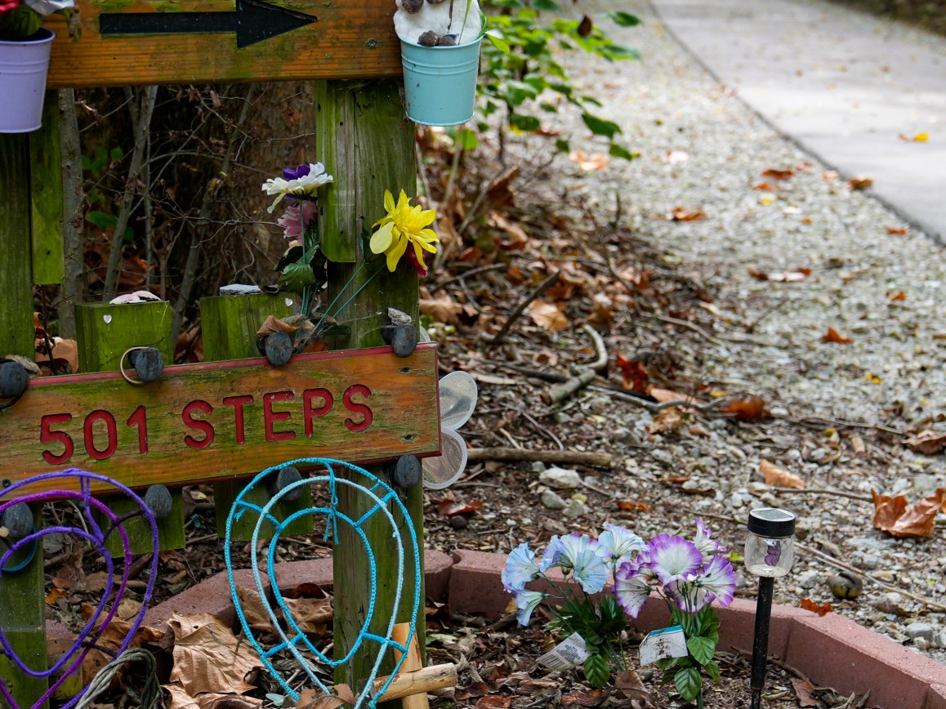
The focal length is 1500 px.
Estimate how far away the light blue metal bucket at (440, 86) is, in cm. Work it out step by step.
Edge pixels: (440, 45), (440, 126)
Actual span ≈ 14.9 cm
Span in the image = 126 − 45 = 81 px
Distance from the camera = focal length × actual span / span in the image = 1500 × 14.9 / 81 = 275.9 cm
